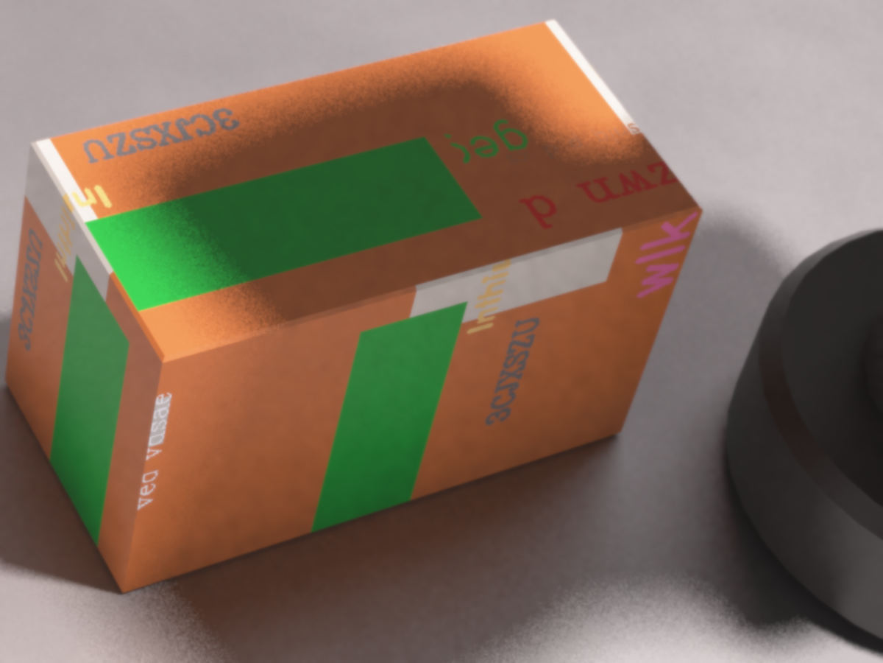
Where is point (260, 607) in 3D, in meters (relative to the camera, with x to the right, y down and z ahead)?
(-0.037, 0.057, 0.555)

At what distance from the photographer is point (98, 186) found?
52.4cm

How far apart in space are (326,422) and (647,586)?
0.085 m

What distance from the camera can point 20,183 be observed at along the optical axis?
0.623 meters

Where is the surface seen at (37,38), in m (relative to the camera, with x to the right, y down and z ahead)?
(-0.099, -0.072, 0.657)

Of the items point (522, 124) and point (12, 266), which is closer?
point (522, 124)

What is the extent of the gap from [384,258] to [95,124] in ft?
0.459

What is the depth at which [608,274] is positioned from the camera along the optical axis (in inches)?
21.78

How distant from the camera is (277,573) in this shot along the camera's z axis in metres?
0.561

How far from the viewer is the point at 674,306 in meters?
0.636

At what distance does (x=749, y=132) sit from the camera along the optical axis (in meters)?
0.684

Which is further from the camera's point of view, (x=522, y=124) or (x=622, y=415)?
(x=622, y=415)

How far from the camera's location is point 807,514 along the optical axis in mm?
571

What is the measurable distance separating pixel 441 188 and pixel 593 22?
6.78 inches

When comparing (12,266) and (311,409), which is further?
(12,266)

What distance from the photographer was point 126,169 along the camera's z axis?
52.9 cm

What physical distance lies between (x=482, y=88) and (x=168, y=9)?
5.37 inches

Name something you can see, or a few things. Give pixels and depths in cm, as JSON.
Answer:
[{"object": "box", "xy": [337, 295], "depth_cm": 51.7}]
